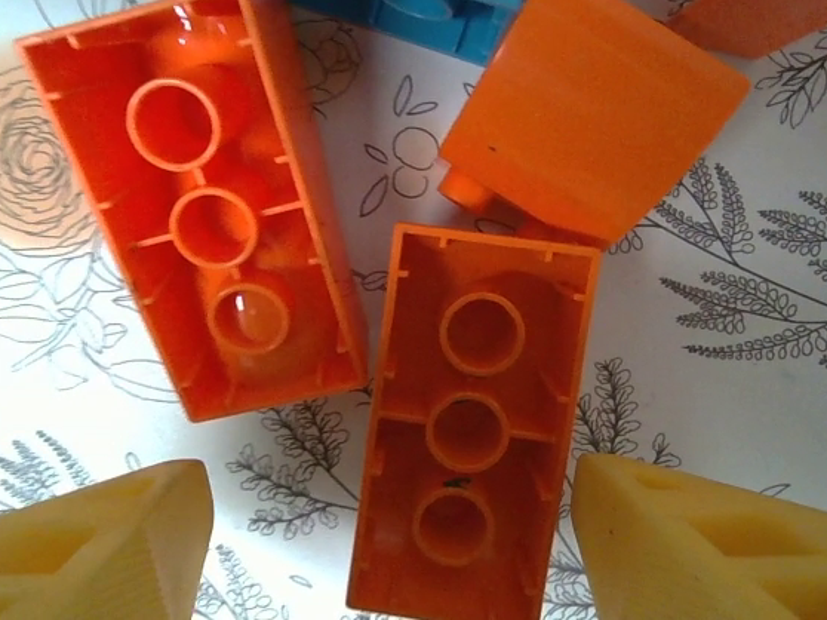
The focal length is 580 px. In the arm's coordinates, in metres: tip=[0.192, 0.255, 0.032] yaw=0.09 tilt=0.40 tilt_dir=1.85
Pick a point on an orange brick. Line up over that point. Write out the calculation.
Orange brick: pixel (470, 427)
Going straight down, the gripper lands at: (393, 477)
Gap right in the picture ≈ 0.013 m
Gap up in the picture ≈ 0.008 m
Picture right, in the arm's axes = (cos(yaw), sin(yaw)) = (cos(0.09), sin(0.09)) = (0.996, 0.090)
Picture up, in the arm's axes = (-sin(yaw), cos(yaw)) = (-0.090, 0.996)
Move = gap right × picture right + gap up × picture up = 0.013 × (0.996, 0.090) + 0.008 × (-0.090, 0.996) = (0.012, 0.009) m
Goal = tip + move = (0.192, 0.255) + (0.012, 0.009) = (0.204, 0.264) m
Distance to move = √(0.012² + 0.009²) = 0.015 m
Already lined up (within 0.02 m)? 0.015 < 0.02, so yes
